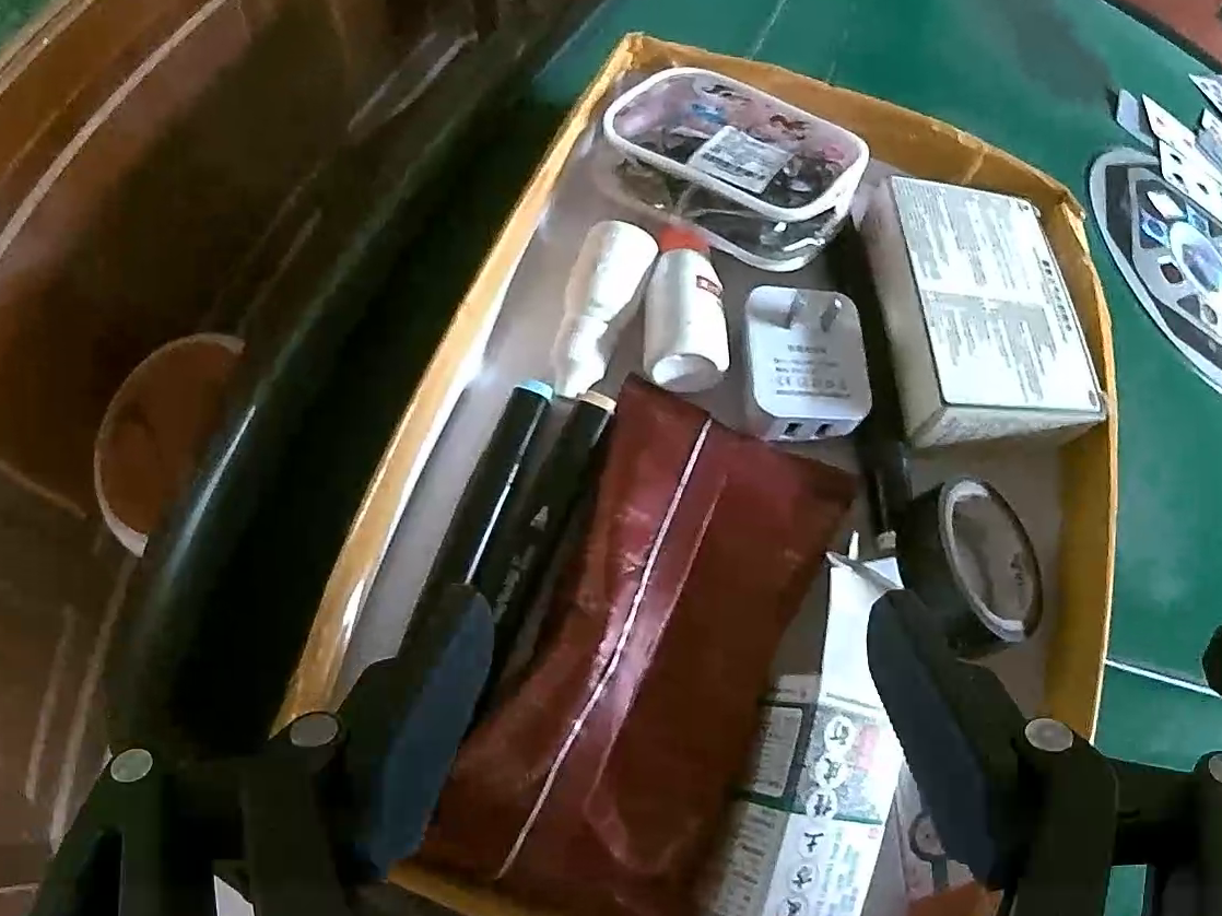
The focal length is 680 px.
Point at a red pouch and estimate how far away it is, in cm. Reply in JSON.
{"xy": [585, 796], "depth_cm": 14.6}
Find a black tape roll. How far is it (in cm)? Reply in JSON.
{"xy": [967, 554], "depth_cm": 19.1}
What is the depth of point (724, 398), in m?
0.227
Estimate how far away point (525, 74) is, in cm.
29.5
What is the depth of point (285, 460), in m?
0.209
